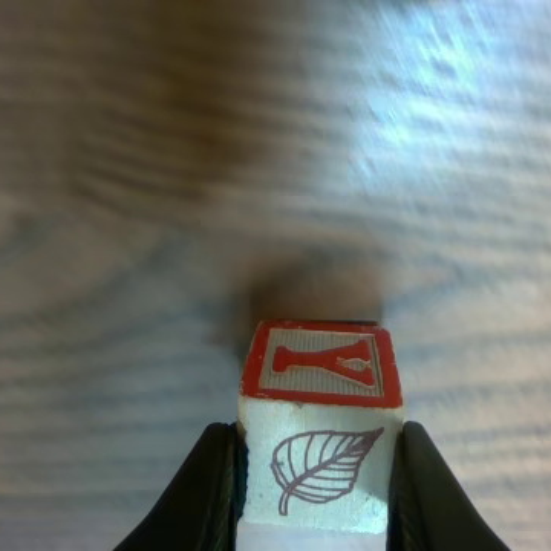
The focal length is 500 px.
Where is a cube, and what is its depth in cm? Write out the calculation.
Pixel: (320, 403)
Edges: (239, 422), (400, 429)
Size in the image = √((400 - 239)² + (429 - 422)²) = 161 px
Actual size ≈ 2.8 cm
Depth = focal length × actual size / size in the image = 500 × 2.8 / 161 = 8.7 cm
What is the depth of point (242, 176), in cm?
10.0
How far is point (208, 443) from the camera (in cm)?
8.1
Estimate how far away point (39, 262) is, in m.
0.106
